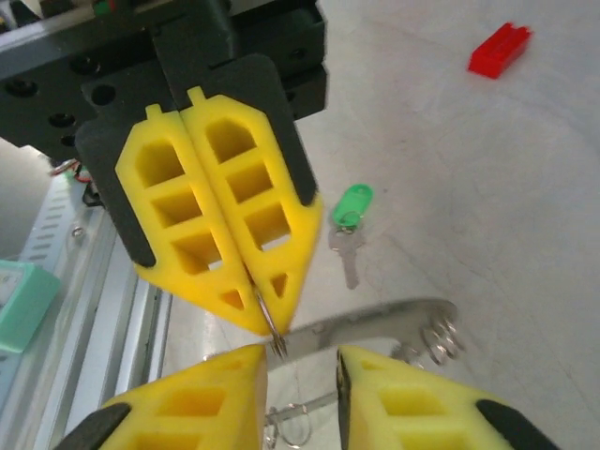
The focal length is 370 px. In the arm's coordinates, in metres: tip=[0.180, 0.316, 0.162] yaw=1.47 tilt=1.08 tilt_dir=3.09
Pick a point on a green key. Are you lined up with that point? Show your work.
Green key: pixel (351, 208)
Going straight down, the gripper lands at: (326, 434)
Offset right in the image ~ 0.028 m
Offset up in the image ~ 0.159 m
Image right, in the arm's axes = (cos(yaw), sin(yaw)) = (cos(1.47), sin(1.47)) = (0.101, 0.995)
Image up, in the arm's axes = (-sin(yaw), cos(yaw)) = (-0.995, 0.101)
Move = offset right * image right + offset up * image up = 0.028 * (0.101, 0.995) + 0.159 * (-0.995, 0.101) = (-0.155, 0.044) m
New position = tip + move = (0.180, 0.316) + (-0.155, 0.044) = (0.025, 0.360) m
Length of the move = sqrt((-0.155)**2 + 0.044**2) = 0.161 m
Lined up (within 0.02 m)? 0.161 >= 0.02, so no
